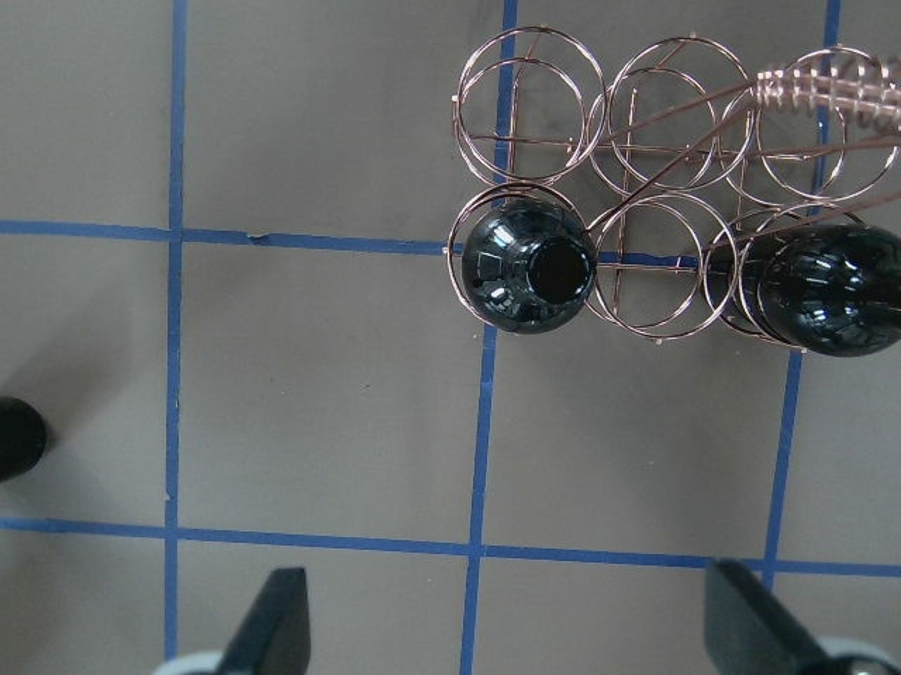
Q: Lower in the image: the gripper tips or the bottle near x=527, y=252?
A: The gripper tips are lower in the image.
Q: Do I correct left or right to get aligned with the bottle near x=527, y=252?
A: Right!
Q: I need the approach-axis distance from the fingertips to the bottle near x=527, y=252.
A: Looks like 4.0 in.
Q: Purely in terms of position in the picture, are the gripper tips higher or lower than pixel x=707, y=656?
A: The gripper tips are higher in the picture.
